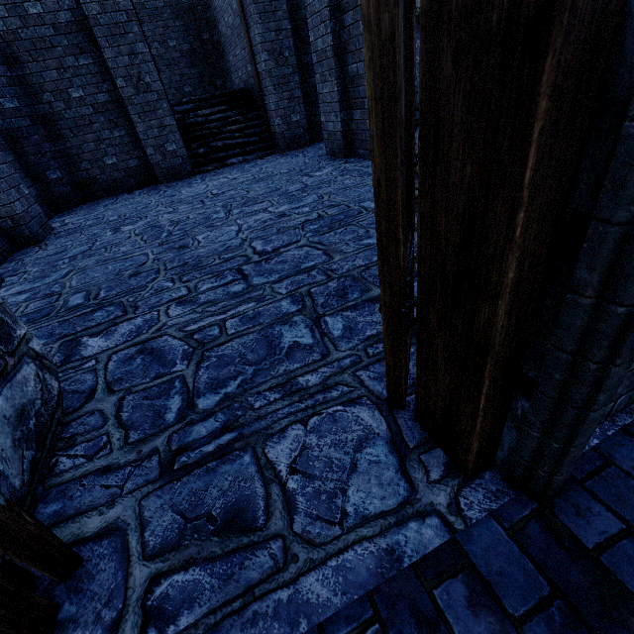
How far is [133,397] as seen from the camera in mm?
2127

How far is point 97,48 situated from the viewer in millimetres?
7434

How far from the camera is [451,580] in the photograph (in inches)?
43.6

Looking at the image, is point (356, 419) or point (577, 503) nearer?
point (577, 503)

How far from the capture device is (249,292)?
3.02 meters

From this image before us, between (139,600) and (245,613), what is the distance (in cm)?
43

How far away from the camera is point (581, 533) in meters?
1.15

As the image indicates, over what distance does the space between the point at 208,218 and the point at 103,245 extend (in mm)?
1718

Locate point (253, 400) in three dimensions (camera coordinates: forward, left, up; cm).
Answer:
(192, 39, -51)

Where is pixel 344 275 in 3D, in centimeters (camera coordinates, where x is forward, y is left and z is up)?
(296, -25, 38)

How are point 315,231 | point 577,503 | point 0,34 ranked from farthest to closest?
1. point 0,34
2. point 315,231
3. point 577,503

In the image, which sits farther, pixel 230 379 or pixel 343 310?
pixel 343 310

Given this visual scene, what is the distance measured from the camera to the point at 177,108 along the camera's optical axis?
10.4 metres

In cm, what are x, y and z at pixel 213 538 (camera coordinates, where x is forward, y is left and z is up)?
(134, 44, -94)

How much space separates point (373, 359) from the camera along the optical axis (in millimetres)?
2029

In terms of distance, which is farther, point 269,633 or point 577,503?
point 577,503

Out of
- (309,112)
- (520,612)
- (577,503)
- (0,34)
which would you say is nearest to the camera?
(520,612)

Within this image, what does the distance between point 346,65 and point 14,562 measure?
26.6 feet

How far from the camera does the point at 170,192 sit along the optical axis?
25.5 ft

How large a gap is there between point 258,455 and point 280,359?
2.30 ft

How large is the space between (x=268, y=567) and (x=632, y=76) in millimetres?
1720

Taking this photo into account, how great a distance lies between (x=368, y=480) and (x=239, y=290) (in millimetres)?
2170

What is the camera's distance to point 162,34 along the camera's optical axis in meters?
12.4
